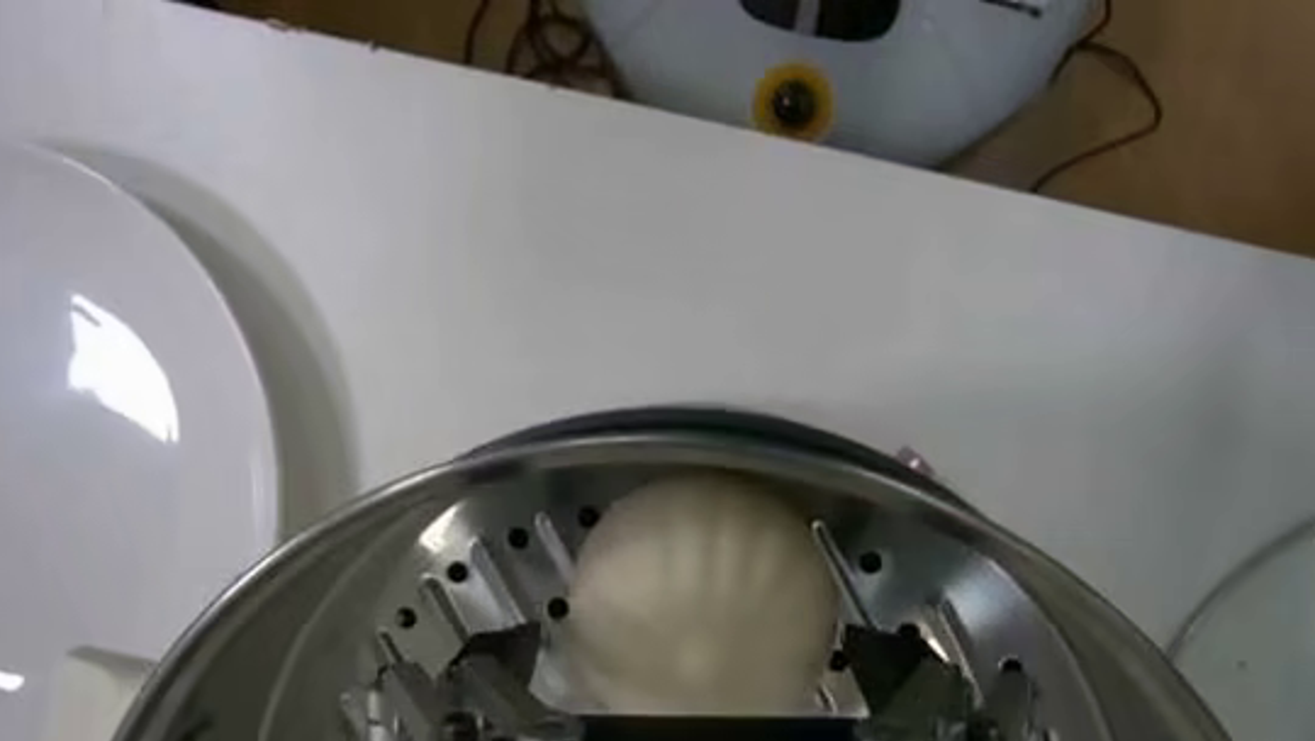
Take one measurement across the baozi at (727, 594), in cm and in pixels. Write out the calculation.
True span ~ 7.3 cm
Opposite edges: (572, 590), (839, 598)
Span in pixels = sqrt((839 - 572)**2 + (598 - 590)**2) = 267 px
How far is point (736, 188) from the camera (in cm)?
37.3
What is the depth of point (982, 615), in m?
0.239
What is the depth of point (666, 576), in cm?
20.0
